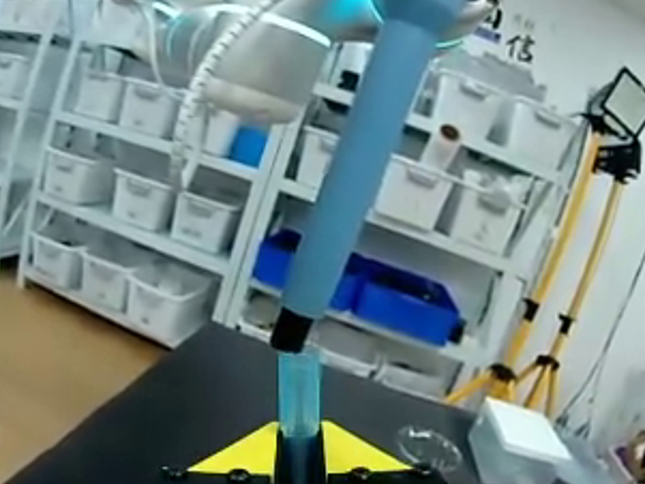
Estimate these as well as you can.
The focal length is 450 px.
<question>which of the point at (346, 277) and the point at (549, 333) does the camera see from farther away</question>
<answer>the point at (549, 333)</answer>
<question>which of the point at (82, 442) and the point at (316, 116) does the camera see from farther away</question>
<answer>the point at (316, 116)</answer>
<question>Find the distance between the point at (97, 56) and the camera. Answer in m. Round it.</question>
<answer>~2.3 meters</answer>
